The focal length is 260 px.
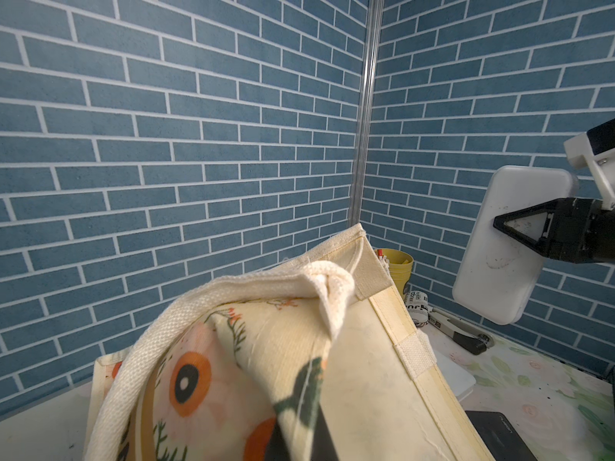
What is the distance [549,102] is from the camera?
0.609 meters

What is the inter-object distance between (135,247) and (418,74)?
0.860 m

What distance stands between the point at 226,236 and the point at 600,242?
0.637 m

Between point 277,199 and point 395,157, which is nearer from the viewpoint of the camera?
point 277,199

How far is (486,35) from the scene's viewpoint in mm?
671

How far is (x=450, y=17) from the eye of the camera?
2.358 feet

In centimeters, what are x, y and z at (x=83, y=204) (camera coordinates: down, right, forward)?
(-4.3, -39.5, 44.3)

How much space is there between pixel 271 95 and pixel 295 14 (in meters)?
0.187

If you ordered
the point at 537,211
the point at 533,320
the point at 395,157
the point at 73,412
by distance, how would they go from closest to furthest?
the point at 537,211 → the point at 73,412 → the point at 533,320 → the point at 395,157

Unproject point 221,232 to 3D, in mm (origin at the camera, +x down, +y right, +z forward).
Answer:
(7, -218, 642)

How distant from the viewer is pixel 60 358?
1.500 ft

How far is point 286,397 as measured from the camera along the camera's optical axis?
0.070 m

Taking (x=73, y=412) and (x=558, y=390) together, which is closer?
(x=73, y=412)

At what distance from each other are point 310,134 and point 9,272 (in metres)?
0.697

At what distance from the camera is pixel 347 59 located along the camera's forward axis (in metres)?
0.816

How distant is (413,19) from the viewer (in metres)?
0.781

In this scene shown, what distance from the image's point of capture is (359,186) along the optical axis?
970 mm

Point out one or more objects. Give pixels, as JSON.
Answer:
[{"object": "white pencil case", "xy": [497, 279]}]
